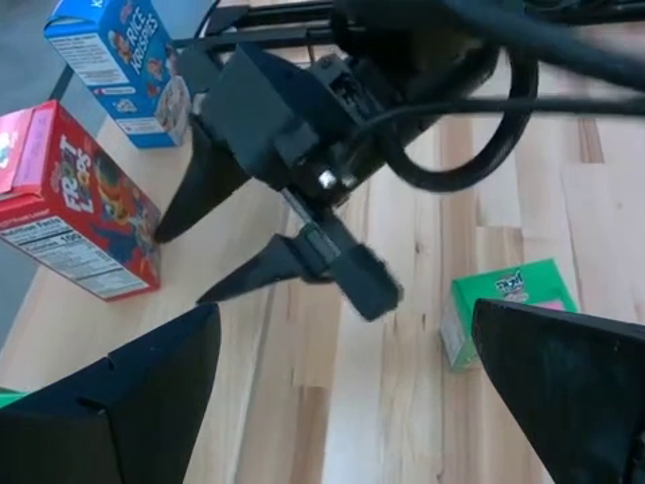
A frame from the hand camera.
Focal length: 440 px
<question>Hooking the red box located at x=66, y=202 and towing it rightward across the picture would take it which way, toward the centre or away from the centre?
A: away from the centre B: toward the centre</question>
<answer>B: toward the centre</answer>
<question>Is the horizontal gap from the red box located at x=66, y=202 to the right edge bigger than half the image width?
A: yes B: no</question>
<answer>A: yes</answer>
